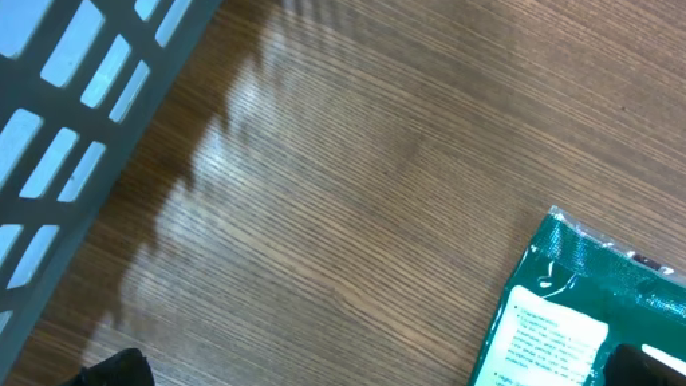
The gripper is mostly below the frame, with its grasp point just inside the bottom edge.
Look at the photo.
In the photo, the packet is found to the right of the gripper.
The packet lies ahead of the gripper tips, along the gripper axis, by 12 centimetres.
